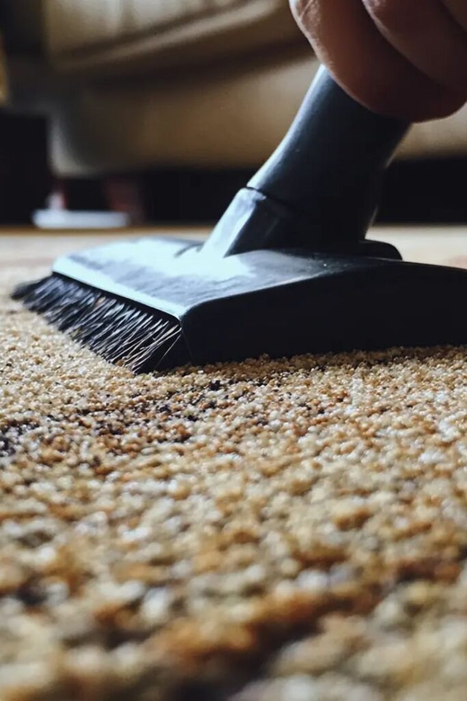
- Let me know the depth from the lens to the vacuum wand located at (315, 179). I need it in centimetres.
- 46.9 centimetres, roughly.
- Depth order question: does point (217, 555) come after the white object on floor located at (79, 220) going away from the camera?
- No.
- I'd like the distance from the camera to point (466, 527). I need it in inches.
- Point (466, 527) sits about 11.5 inches away.
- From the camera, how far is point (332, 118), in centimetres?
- 47.1 centimetres or so.
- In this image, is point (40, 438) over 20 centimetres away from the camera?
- Yes.
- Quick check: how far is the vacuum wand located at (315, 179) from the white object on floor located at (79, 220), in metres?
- Just about 1.411 metres.
